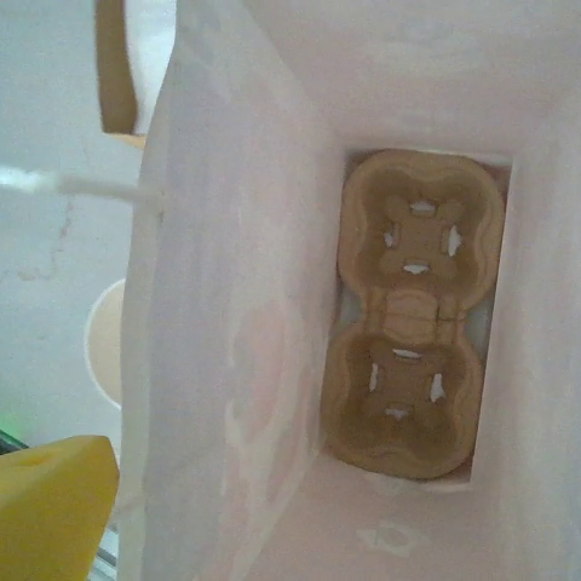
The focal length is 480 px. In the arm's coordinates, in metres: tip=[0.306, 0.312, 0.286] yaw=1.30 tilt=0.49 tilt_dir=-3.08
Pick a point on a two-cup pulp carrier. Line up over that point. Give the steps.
Two-cup pulp carrier: at (408, 315)
Spot straight below the gripper: (408, 339)
Gap right in the picture ≈ 0.000 m
Gap up in the picture ≈ 0.016 m
Picture right, in the arm's axes = (cos(yaw), sin(yaw)) = (cos(1.30), sin(1.30)) = (0.267, 0.964)
Picture up, in the arm's axes = (-sin(yaw), cos(yaw)) = (-0.964, 0.267)
Move = gap right × picture right + gap up × picture up = 0.000 × (0.267, 0.964) + 0.016 × (-0.964, 0.267) = (-0.015, 0.004) m
Goal = tip + move = (0.306, 0.312) + (-0.015, 0.004) = (0.291, 0.316) m
Length of the move = √((-0.015)² + 0.004²) = 0.016 m
Lined up already (within 0.02 m)? 0.016 < 0.02, so yes
